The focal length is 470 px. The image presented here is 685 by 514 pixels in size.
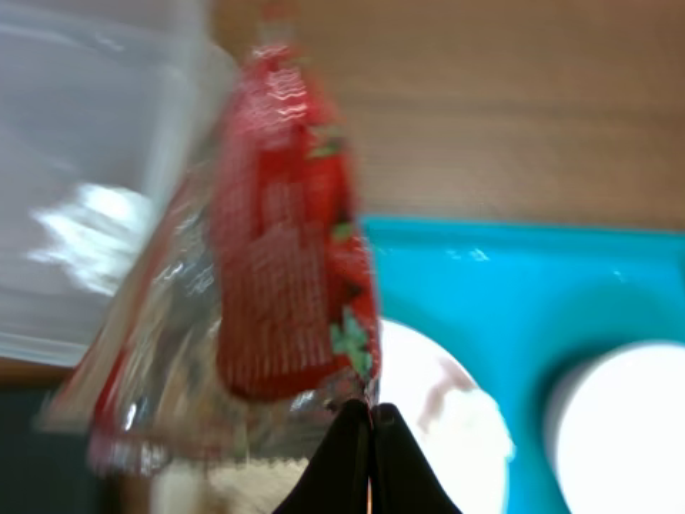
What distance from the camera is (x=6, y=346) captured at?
0.288 m

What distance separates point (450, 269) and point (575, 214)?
9.3cm

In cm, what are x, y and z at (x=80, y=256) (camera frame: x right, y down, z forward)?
(-13.9, 0.0, 25.4)

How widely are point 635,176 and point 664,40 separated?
99 mm

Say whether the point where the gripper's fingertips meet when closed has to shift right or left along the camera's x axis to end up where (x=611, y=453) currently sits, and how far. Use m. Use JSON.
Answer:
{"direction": "right", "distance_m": 0.145}

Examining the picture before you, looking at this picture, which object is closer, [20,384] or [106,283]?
[106,283]

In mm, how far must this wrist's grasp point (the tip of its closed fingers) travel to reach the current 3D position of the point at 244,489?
201

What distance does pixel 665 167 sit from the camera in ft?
0.984

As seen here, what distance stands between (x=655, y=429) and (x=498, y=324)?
0.103m

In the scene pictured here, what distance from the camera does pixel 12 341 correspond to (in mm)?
288

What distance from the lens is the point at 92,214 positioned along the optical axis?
0.845 feet

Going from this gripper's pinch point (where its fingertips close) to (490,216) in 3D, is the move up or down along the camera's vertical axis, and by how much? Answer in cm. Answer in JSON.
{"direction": "up", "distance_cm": 6.0}

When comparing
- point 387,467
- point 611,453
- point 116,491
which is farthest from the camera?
point 116,491

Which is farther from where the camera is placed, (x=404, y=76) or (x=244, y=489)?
(x=404, y=76)

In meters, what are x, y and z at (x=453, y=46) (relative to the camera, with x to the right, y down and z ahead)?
(0.074, -0.140, 0.304)

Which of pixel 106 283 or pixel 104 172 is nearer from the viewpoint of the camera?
pixel 106 283

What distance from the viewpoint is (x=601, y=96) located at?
0.993 ft

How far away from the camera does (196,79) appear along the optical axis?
11.81 inches

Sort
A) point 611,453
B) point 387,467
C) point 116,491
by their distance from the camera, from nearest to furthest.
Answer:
point 387,467 → point 611,453 → point 116,491

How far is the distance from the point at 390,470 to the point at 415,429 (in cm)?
22.9

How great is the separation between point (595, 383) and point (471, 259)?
10.1 centimetres

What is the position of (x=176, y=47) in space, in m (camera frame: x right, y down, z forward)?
(-0.106, -0.133, 0.301)

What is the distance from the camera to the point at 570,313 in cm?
29.1

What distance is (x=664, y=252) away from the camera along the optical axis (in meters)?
0.284

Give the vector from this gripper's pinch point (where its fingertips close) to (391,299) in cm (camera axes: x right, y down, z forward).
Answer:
(2.6, -0.8, 19.6)

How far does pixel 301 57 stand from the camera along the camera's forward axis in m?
0.303

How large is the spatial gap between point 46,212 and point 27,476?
15.7cm
